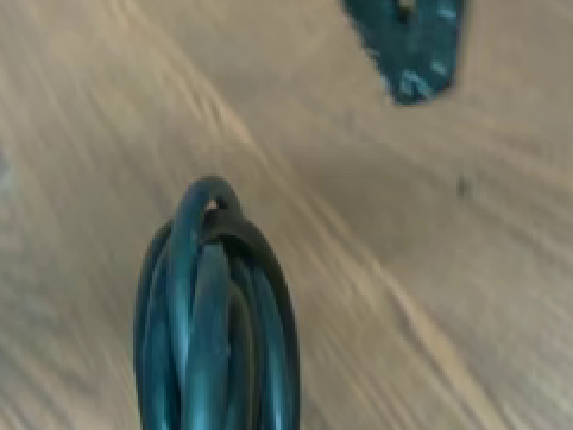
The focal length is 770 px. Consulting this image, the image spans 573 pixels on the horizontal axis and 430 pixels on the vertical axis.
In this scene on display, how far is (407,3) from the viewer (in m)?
0.173

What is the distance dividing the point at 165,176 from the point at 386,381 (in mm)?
196

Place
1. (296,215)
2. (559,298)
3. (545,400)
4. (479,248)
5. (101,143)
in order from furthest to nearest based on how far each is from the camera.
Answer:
(101,143), (296,215), (479,248), (559,298), (545,400)

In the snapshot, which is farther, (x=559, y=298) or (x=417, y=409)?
(x=559, y=298)

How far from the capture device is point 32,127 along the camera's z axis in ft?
1.756

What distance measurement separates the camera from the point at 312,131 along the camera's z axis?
492 mm

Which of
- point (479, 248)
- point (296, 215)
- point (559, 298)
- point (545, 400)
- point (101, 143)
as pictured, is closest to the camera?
point (545, 400)

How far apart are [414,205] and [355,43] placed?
0.491 feet

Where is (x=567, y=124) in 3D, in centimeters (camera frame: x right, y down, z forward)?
(16.2, -5.2, 46.5)

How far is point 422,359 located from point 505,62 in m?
0.221

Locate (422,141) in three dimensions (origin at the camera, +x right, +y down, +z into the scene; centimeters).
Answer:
(8.0, -4.3, 47.2)

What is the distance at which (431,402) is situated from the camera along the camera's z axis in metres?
0.366

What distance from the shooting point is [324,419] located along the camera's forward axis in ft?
1.203

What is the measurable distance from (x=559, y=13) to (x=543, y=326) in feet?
0.794

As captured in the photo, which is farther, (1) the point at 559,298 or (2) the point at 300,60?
(2) the point at 300,60

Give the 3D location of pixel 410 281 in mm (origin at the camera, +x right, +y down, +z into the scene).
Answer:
(64, 35, 410)

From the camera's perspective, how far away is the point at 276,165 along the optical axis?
0.478 m

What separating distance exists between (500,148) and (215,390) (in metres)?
0.396

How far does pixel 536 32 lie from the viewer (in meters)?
0.520

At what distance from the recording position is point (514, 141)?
1.515ft

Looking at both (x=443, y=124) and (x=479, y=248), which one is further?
(x=443, y=124)

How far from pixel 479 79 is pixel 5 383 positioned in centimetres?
33.7

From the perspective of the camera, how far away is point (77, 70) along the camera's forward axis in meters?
0.568
